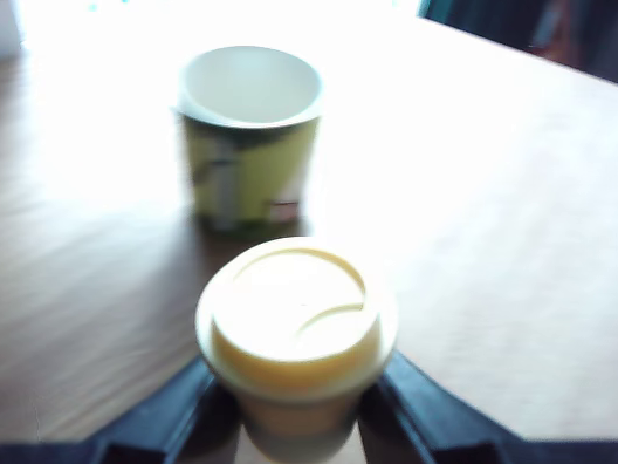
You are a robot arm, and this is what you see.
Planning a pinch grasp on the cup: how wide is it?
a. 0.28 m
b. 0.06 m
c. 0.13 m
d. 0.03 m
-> b.
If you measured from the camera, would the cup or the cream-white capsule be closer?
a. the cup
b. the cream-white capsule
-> b.
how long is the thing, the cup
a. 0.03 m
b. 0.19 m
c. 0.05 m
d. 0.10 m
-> d.
